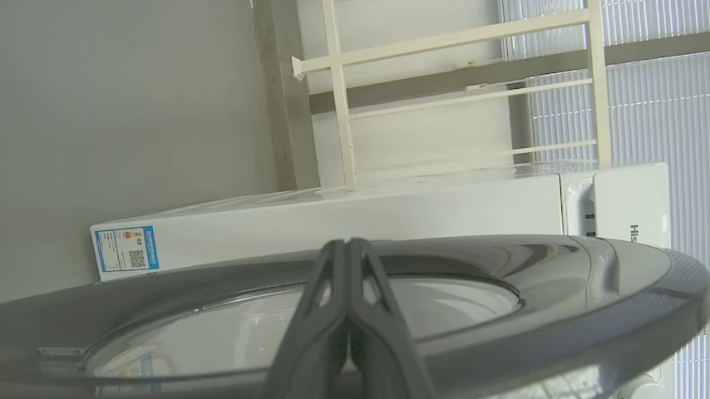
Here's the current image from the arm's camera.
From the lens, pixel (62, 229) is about 57.3 cm away.
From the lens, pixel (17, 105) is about 51.3 cm away.
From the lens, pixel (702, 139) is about 115.9 cm away.
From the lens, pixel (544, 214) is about 45.3 cm away.
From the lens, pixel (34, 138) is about 53.4 cm away.
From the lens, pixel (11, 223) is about 50.4 cm away.
